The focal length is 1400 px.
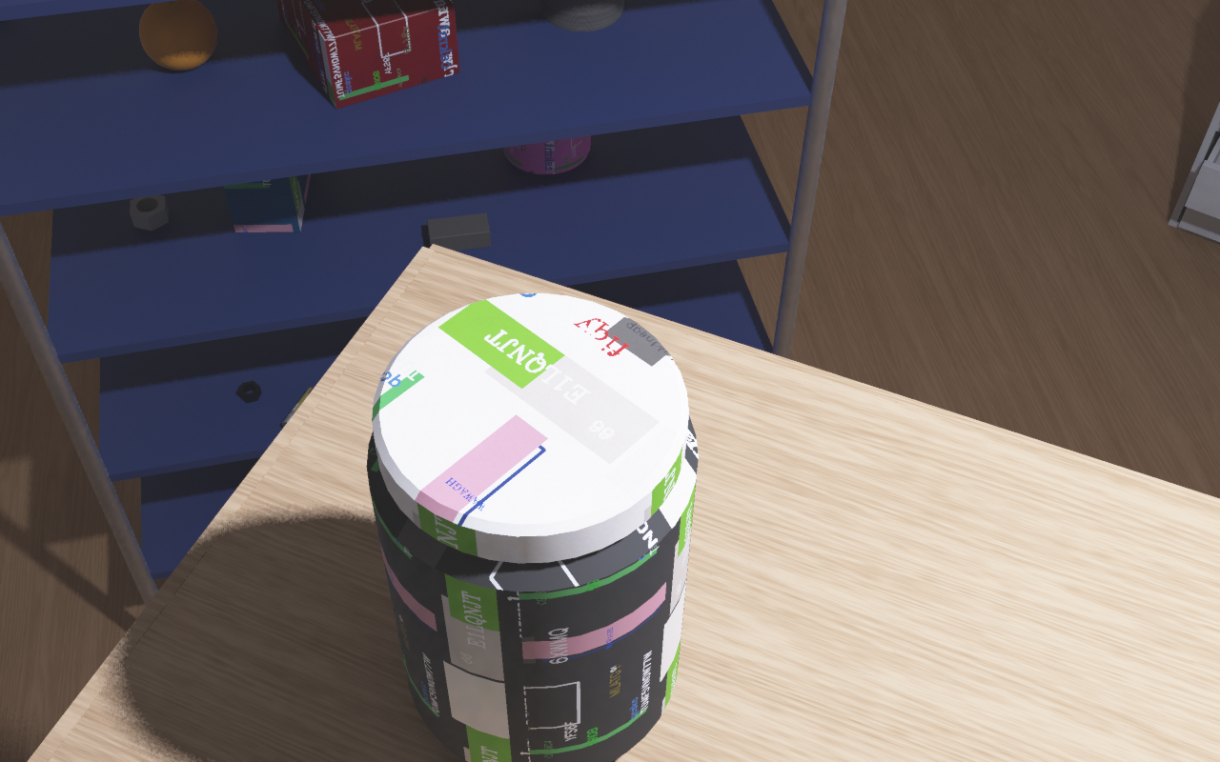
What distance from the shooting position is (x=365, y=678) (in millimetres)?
435

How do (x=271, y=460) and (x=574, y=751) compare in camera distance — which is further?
(x=271, y=460)

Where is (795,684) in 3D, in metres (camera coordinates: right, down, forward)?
(0.058, 0.094, 0.436)

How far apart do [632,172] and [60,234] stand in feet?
1.796

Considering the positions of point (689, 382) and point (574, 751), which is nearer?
point (574, 751)

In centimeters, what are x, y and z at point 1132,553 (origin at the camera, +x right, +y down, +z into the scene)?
(17.5, 5.8, 46.9)

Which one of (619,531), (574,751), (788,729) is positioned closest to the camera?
(619,531)

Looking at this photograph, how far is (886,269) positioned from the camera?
2.055m

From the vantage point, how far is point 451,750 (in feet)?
1.355

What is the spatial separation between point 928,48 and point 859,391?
6.680ft

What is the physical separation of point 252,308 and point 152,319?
3.45 inches

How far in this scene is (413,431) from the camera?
33.7 cm

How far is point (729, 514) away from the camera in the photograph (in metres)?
0.478

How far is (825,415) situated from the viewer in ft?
1.664

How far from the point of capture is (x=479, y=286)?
54.8cm

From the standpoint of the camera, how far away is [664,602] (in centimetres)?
36.8

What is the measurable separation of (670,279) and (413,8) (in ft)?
1.598
